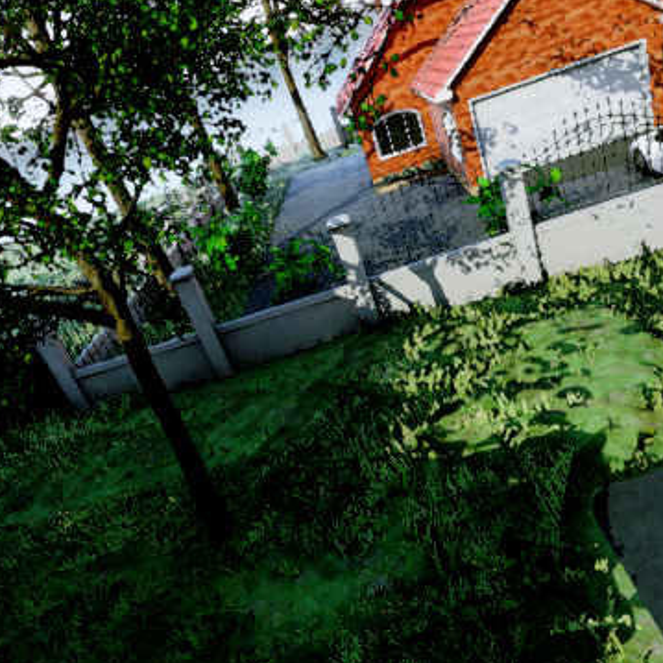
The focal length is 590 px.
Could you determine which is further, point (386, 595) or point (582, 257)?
point (582, 257)

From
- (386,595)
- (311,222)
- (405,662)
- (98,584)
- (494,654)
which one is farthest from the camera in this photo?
(311,222)

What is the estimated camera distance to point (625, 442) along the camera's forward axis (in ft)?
23.3

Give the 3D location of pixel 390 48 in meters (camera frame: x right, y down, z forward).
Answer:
(2.24, -10.54, 22.42)

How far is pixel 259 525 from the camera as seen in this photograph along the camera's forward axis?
7615 mm

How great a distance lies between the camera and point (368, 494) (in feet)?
23.9

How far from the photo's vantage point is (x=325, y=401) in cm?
1003

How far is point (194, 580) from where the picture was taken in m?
7.21

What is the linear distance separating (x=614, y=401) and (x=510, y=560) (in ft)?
9.46

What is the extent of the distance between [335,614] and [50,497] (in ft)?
21.4

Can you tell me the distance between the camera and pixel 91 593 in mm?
7669

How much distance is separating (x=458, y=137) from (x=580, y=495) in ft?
46.3

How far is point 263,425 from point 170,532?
242 cm

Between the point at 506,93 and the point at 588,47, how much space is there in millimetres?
2463

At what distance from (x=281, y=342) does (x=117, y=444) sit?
12.4 feet

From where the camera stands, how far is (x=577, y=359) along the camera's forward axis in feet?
28.5

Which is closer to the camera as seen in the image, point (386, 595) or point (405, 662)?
point (405, 662)

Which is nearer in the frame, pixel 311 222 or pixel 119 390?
pixel 119 390

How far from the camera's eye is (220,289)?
19.3 m

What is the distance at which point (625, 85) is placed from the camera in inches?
686

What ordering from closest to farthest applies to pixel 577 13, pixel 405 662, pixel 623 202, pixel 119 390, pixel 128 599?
pixel 405 662 < pixel 128 599 < pixel 623 202 < pixel 119 390 < pixel 577 13

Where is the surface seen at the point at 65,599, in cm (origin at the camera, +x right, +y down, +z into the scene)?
(-349, 354, 775)

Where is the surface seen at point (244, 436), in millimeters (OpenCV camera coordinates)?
(-1447, 1782, 9904)
